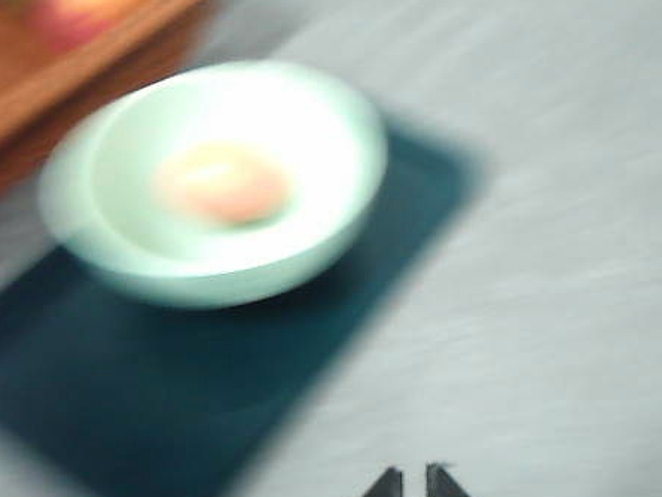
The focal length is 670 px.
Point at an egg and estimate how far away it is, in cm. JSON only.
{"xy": [219, 180], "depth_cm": 34.4}
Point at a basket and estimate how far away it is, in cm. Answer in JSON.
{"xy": [31, 91], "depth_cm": 34.7}
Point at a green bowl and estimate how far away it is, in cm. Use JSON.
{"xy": [289, 112], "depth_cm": 33.2}
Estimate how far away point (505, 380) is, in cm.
32.8
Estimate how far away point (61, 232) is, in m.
0.36
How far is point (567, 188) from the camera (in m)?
0.41
